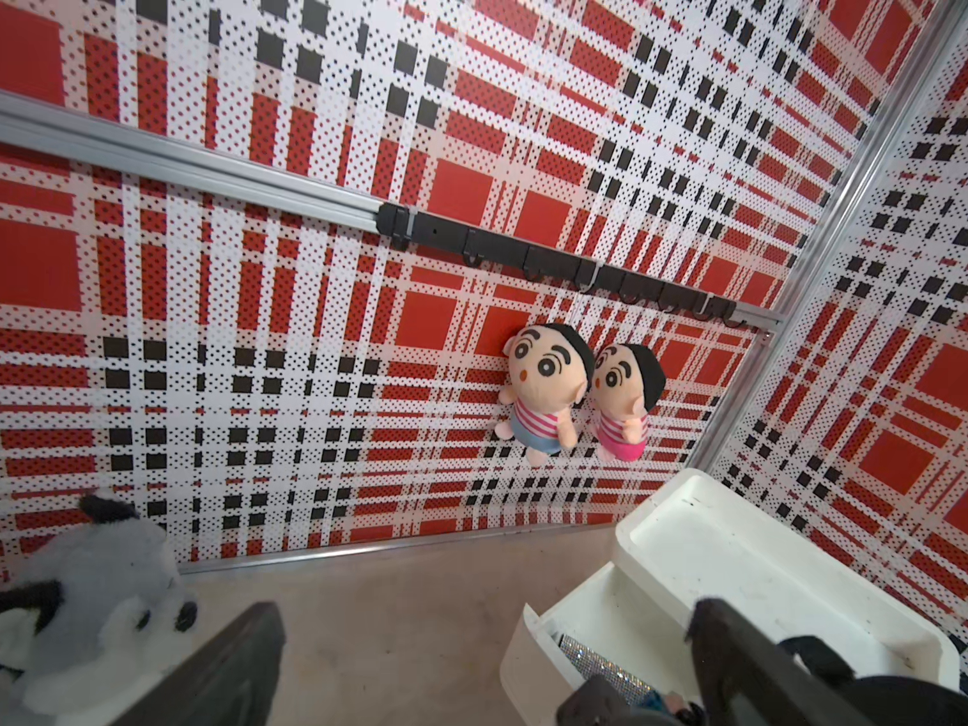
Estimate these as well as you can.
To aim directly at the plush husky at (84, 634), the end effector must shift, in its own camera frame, down.
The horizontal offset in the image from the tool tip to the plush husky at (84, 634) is 25.9cm to the left.
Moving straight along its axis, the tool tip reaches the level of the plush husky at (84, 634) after 11.5cm.
